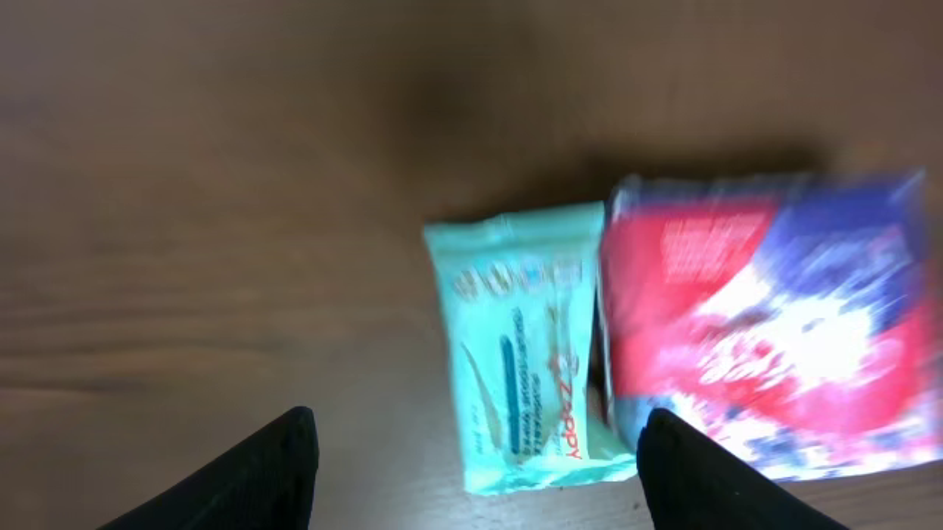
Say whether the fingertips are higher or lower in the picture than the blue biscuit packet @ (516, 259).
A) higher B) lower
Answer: B
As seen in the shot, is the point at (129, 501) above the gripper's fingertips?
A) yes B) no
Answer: B
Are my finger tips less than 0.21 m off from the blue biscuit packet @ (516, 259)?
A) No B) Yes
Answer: B
